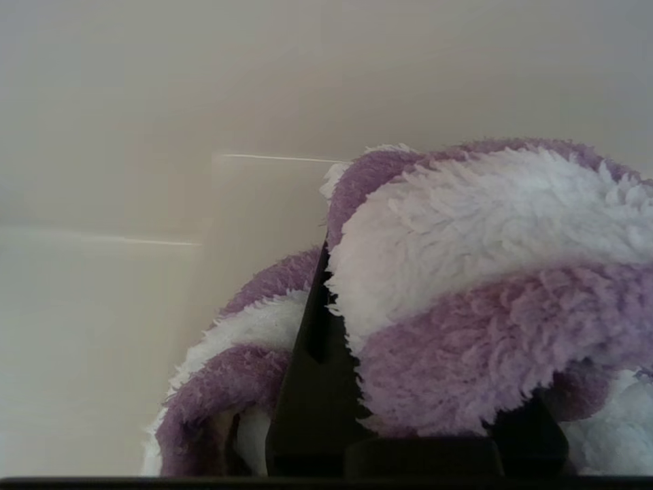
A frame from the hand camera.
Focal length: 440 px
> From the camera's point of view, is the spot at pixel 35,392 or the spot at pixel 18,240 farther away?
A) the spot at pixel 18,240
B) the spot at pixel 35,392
A
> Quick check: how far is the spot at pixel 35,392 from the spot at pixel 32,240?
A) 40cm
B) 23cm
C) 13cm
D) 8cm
D
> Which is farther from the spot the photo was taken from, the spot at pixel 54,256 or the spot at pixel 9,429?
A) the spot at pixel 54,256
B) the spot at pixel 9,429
A
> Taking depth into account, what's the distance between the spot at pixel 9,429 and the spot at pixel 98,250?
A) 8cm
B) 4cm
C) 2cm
A
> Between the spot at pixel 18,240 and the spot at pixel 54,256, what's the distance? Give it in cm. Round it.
2cm.
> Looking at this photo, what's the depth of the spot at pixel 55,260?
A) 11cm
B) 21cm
B
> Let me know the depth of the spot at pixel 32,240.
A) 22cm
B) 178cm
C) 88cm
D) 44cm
A
